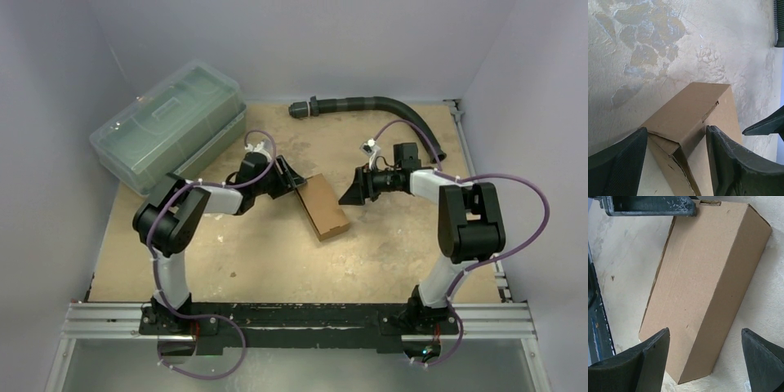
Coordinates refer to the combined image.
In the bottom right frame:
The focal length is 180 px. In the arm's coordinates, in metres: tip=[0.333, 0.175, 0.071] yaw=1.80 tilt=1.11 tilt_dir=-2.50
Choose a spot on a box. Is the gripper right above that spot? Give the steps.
Box: pixel (707, 269)
Spot straight below the gripper: (740, 326)
Error right in the image ≈ -0.006 m
Error up in the image ≈ 0.053 m
Image right, in the arm's axes = (cos(yaw), sin(yaw)) = (cos(1.80), sin(1.80)) = (-0.227, 0.974)
Image up, in the arm's axes = (-sin(yaw), cos(yaw)) = (-0.974, -0.227)
Move = error right × image right + error up × image up = -0.006 × (-0.227, 0.974) + 0.053 × (-0.974, -0.227) = (-0.050, -0.018) m
Goal = tip + move = (0.333, 0.175) + (-0.050, -0.018) = (0.283, 0.157) m
Length of the move = √((-0.050)² + (-0.018)²) = 0.053 m
Lined up (within 0.02 m)? 0.053 ≥ 0.02, so no
